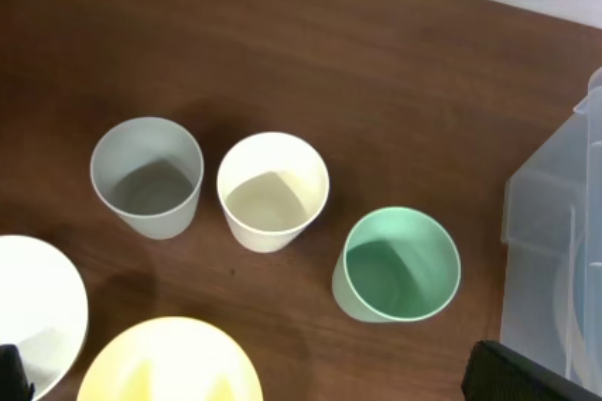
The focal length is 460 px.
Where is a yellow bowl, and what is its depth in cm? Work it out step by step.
Location: (170, 396)
Endpoints: (81, 388), (260, 388)
Apparent span = 260 − 81 = 179 px
True span ≈ 12.0 cm
Depth = focal length × true span / apparent span = 460 × 12.0 / 179 = 30.8 cm
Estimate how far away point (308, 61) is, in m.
0.462
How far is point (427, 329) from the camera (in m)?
0.368
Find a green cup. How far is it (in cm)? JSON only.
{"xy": [396, 277], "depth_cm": 37.2}
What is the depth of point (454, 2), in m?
0.502
